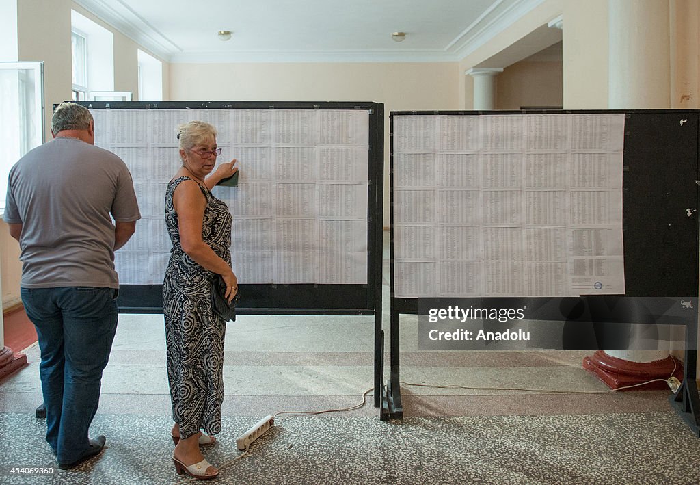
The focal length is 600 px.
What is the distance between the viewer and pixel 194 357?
2.28 metres

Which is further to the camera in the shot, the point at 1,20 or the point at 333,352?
the point at 1,20

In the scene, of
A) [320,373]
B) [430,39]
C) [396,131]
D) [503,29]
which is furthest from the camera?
[430,39]

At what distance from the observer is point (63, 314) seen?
226 cm

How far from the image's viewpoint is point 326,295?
2928 mm

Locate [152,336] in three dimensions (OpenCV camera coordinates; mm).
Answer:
(-1466, 701, 4469)

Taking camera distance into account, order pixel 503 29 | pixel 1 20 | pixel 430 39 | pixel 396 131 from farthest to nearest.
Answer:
pixel 430 39
pixel 503 29
pixel 1 20
pixel 396 131

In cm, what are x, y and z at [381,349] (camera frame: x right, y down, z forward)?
(16, 52, 296)

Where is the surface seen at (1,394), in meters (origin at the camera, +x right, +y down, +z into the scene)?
(-1.82, 0.79, 3.13)

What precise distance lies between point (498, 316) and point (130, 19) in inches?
282

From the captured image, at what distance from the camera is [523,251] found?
2.90 m

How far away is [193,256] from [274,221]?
2.45ft

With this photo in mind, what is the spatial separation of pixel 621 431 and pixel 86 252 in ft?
7.87

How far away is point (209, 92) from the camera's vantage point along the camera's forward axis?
36.5 ft

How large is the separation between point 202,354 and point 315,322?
2696 mm

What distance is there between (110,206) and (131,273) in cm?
71

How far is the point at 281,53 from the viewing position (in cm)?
1080

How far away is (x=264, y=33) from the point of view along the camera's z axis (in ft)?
30.5

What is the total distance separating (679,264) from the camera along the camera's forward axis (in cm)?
288

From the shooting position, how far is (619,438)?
264cm

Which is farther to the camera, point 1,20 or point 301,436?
point 1,20

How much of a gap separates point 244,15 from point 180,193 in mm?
6713

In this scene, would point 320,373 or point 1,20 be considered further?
point 1,20
